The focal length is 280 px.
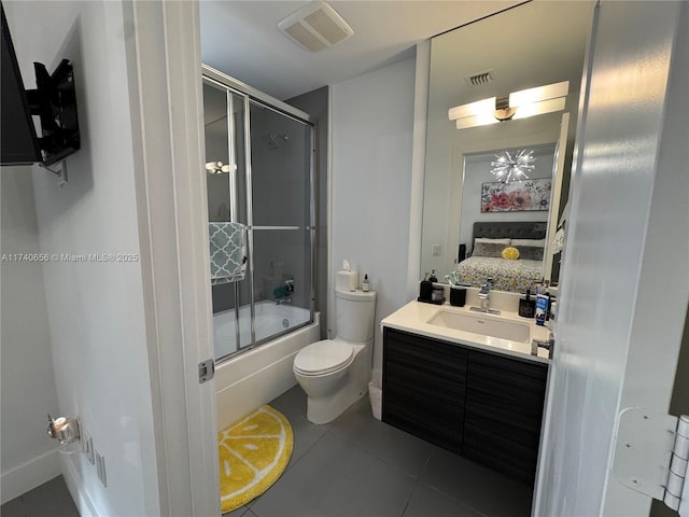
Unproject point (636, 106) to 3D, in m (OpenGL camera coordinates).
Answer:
(0.38, 0.20, -0.36)

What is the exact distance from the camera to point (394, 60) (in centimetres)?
195

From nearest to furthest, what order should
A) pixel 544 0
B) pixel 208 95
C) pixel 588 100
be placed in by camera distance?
pixel 588 100 → pixel 544 0 → pixel 208 95

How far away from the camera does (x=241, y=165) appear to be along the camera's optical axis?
209cm

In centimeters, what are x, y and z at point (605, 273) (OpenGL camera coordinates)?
(41, -2, -43)

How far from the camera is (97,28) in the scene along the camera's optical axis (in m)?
0.67

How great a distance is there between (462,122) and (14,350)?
107 inches

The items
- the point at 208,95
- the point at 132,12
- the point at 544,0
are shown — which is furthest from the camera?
the point at 208,95

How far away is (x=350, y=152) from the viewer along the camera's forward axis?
227 centimetres

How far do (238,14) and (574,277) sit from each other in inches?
78.1

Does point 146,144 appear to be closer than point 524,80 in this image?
Yes

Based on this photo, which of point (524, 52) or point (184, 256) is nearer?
point (184, 256)

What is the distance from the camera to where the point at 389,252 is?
2.15m

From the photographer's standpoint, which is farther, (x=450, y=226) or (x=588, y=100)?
(x=450, y=226)

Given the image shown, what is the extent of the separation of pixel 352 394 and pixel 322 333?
666 millimetres

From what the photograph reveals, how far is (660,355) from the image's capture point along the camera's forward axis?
0.97 feet

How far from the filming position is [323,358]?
6.15ft

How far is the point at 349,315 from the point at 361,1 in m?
1.91

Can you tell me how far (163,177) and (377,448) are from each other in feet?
5.89

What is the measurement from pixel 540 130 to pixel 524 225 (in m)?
0.52

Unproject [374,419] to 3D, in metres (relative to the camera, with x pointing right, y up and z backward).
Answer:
(0.21, -1.12, -1.92)

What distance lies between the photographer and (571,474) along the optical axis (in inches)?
21.4

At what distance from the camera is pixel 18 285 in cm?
135
